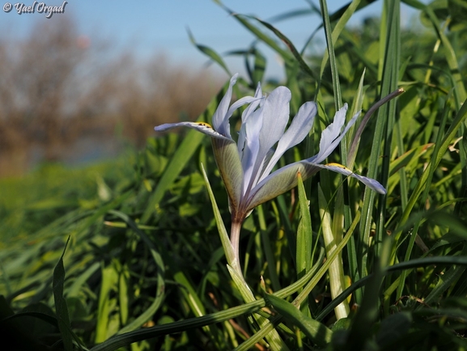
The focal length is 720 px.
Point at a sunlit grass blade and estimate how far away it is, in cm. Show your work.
Location: (329, 248)
Endpoints: (318, 185), (344, 316)
Size in the image = sqrt((344 - 318)^2 + (316 - 185)^2) = 134 px
True size: about 3.9 cm
Depth = focal length * true size / size in the image = 720 * 3.9 / 134 = 21.0 cm
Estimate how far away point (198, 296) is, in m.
0.26
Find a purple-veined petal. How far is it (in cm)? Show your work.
Location: (290, 180)
Endpoints: (251, 191), (375, 180)
Size in the image = sqrt((375 - 251)^2 + (191 - 180)^2) = 124 px
True size: about 3.5 cm
Depth = focal length * true size / size in the image = 720 * 3.5 / 124 = 20.3 cm
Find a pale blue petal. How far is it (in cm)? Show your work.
Location: (271, 127)
Endpoints: (247, 195), (284, 87)
Size in the image = sqrt((284 - 247)^2 + (195 - 87)^2) = 114 px
True size: about 3.2 cm
Depth = focal length * true size / size in the image = 720 * 3.2 / 114 = 20.2 cm
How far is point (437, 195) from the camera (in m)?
0.27
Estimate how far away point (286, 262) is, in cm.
25.7
